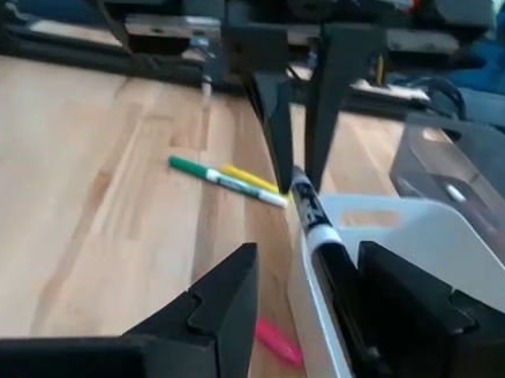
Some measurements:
How far do I shift left or right to line up with the yellow marker seen at (230, 169), in cm?
left by 6.3
How far do I shift left or right to line up with the green marker seen at (181, 164), in cm?
left by 11.5
How far do I shift left or right to line up with the pink marker seen at (268, 332), in cm?
left by 1.7
The green marker seen at (181, 164): how far in front of the fingers, along the direction the hand points, in cm? Just the number.
29.2
